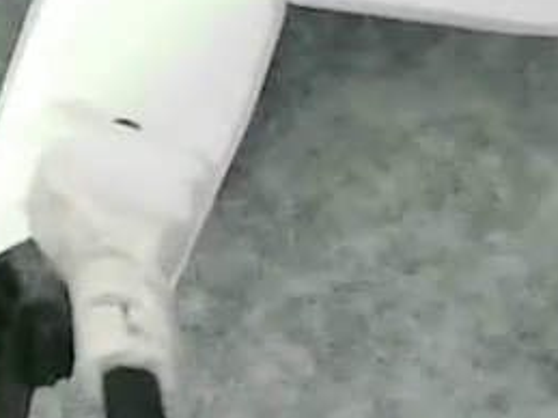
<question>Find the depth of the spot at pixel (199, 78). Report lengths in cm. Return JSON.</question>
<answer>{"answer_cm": 11.9}</answer>
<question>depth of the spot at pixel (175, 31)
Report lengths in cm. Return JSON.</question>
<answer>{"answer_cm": 11.6}</answer>
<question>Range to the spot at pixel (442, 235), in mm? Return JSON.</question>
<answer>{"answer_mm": 157}</answer>
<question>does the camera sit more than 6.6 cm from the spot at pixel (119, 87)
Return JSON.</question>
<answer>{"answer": true}</answer>
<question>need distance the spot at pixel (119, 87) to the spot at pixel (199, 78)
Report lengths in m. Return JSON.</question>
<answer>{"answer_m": 0.010}</answer>
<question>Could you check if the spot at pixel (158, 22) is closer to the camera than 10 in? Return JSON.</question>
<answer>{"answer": true}</answer>
